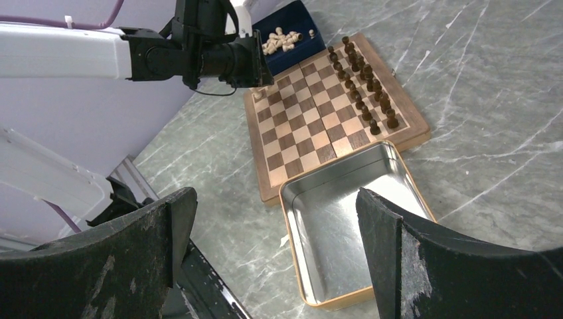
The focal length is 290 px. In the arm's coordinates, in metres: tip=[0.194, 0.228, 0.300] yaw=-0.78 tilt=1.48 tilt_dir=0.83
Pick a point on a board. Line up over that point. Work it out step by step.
Board: at (307, 126)
Where the gripper would land: (374, 290)
Gap right in the picture ≈ -0.068 m
Gap up in the picture ≈ 0.275 m
Picture right, in the arm's axes = (cos(yaw), sin(yaw)) = (cos(-0.78), sin(-0.78)) = (0.711, -0.703)
Picture up, in the arm's axes = (-sin(yaw), cos(yaw)) = (0.703, 0.711)
Move = gap right × picture right + gap up × picture up = -0.068 × (0.711, -0.703) + 0.275 × (0.703, 0.711) = (0.145, 0.243) m
Goal = tip + move = (0.194, 0.228) + (0.145, 0.243) = (0.339, 0.471) m
Length of the move = √(0.145² + 0.243²) = 0.283 m
Lined up already (within 0.02 m)? 0.283 ≥ 0.02, so no
